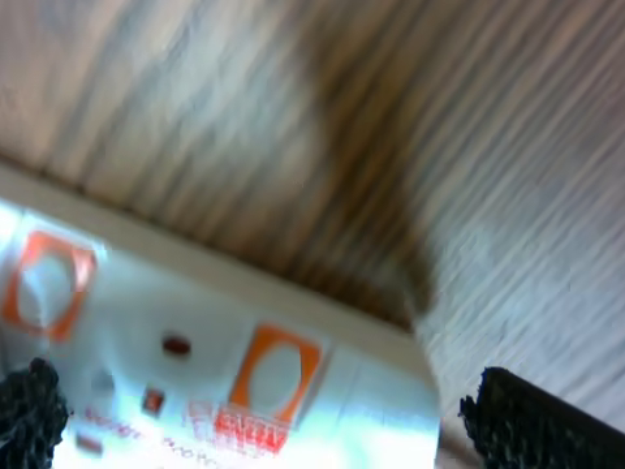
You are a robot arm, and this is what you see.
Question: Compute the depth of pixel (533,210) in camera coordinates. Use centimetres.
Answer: Roughly 10.7 centimetres from the viewpoint.

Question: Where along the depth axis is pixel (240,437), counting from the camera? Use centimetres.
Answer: Roughly 9.9 centimetres from the viewpoint.

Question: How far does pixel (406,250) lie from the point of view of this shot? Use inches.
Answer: 4.3 inches from the camera.

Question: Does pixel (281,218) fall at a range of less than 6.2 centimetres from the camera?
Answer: No.

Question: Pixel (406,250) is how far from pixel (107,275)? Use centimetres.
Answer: Approximately 7.2 centimetres.

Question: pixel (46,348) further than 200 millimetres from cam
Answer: No.

